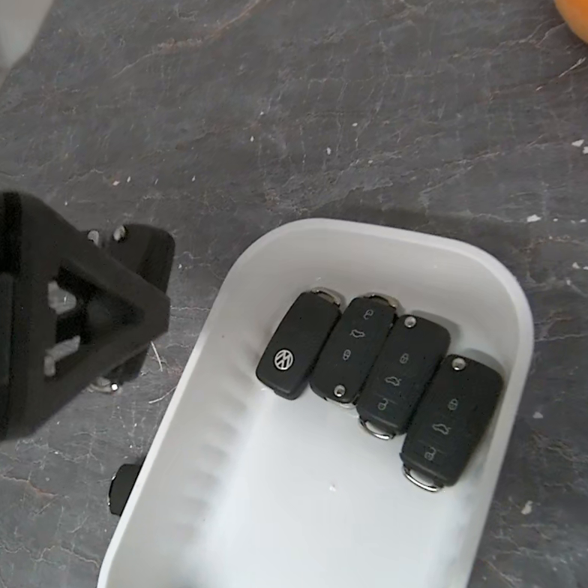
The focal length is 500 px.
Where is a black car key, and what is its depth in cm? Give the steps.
Location: (450, 419)
Endpoints: (417, 484), (480, 362)
Span in pixels = sqrt((480 - 417)^2 + (484 - 362)^2) = 137 px
Actual span ≈ 6.9 cm
Distance from the camera = focal length * actual span / span in pixels = 500 * 6.9 / 137 = 25.2 cm
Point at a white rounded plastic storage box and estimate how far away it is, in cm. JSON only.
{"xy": [285, 576], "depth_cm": 28.4}
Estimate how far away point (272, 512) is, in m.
0.299
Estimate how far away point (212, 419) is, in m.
0.301
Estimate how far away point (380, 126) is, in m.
0.370
